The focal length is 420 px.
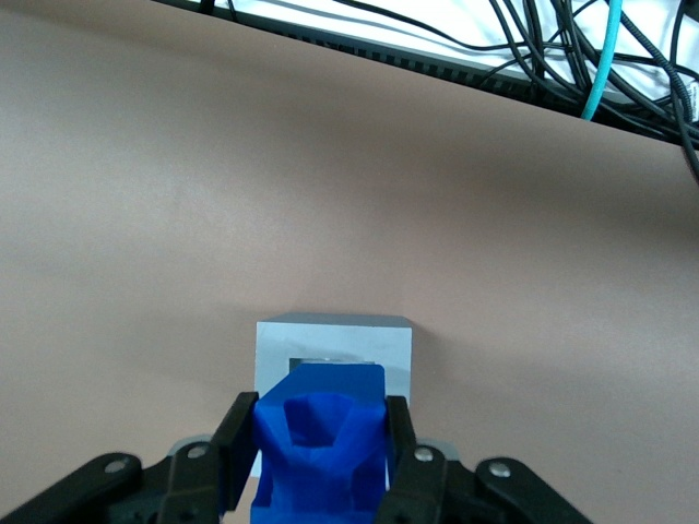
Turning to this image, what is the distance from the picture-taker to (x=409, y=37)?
328 mm

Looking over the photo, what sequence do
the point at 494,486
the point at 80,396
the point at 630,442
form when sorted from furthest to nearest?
the point at 80,396 → the point at 630,442 → the point at 494,486

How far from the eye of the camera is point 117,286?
0.33 m

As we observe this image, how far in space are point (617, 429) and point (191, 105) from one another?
0.41 m

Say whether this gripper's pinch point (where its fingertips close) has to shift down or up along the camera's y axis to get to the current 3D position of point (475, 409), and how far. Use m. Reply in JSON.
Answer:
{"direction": "down", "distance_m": 0.057}

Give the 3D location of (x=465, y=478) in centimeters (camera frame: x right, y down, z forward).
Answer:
(2.7, 5.3, 10.3)

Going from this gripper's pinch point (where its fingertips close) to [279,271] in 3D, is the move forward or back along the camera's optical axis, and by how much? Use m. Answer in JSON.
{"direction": "forward", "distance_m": 0.168}

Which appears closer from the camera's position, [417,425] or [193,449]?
[193,449]

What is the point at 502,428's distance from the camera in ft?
1.02

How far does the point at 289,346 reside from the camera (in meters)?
0.24

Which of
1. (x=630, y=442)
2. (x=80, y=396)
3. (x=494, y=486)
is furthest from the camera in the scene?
(x=80, y=396)

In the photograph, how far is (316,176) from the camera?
323 millimetres

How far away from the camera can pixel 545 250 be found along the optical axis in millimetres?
312

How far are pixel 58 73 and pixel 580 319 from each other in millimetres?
452

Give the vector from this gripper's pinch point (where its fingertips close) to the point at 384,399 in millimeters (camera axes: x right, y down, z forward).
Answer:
(20, -6, -9)

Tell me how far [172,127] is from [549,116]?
0.29 metres

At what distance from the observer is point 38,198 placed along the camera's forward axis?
1.100 ft

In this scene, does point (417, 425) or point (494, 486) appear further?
point (417, 425)

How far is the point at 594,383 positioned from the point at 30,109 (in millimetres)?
490

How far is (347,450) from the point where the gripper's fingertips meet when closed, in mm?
27

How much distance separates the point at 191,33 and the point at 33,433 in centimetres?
34.2

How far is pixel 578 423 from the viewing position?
30.8 centimetres

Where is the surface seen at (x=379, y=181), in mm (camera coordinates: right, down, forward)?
(19, -62, 320)

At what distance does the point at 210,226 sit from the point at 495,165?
8.77 inches

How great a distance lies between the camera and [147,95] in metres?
0.33

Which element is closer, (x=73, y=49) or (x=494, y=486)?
(x=494, y=486)

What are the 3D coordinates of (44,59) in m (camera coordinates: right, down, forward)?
(-0.251, -0.165, 0.338)
